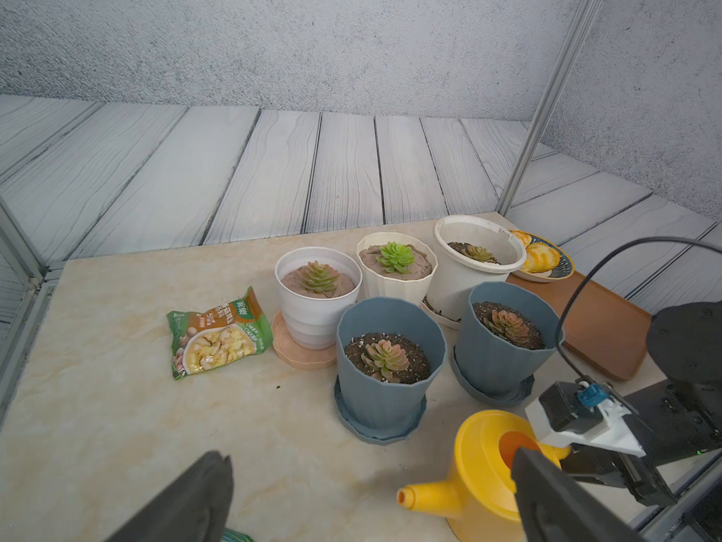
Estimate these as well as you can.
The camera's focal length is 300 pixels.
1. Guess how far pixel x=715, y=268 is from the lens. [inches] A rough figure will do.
approximately 24 in
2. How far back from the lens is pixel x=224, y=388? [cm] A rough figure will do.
approximately 42 cm
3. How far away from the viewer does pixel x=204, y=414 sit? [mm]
approximately 388 mm
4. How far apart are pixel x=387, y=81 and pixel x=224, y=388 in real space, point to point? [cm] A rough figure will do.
approximately 64 cm
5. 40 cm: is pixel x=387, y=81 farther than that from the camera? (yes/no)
yes
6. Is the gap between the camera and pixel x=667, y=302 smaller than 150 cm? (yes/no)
yes
